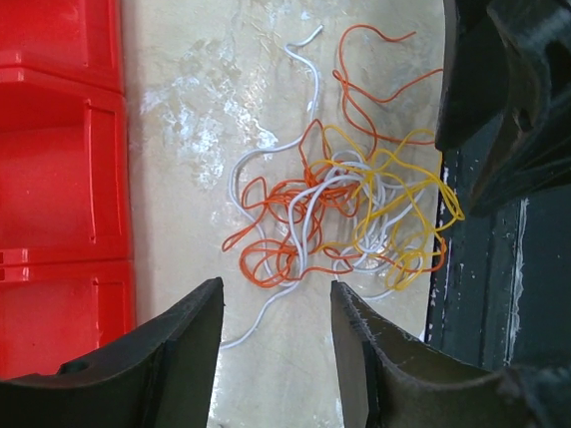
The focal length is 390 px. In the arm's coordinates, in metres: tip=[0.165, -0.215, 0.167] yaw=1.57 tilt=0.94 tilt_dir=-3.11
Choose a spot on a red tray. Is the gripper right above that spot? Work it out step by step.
Red tray: pixel (49, 178)
Where the gripper would land: (292, 277)
Gap right in the image: about -0.194 m
Gap up in the image: about 0.078 m
Image right, in the arm's axes = (cos(yaw), sin(yaw)) = (cos(1.57), sin(1.57)) = (0.001, 1.000)
Image up, in the arm's axes = (-sin(yaw), cos(yaw)) = (-1.000, 0.001)
Move = gap right * image right + gap up * image up = -0.194 * (0.001, 1.000) + 0.078 * (-1.000, 0.001) = (-0.078, -0.194) m
Target = tip + move = (0.165, -0.215) + (-0.078, -0.194) = (0.087, -0.409) m
Distance to move = sqrt((-0.078)^2 + (-0.194)^2) = 0.209 m
Lined up (within 0.02 m)? 0.209 >= 0.02, so no
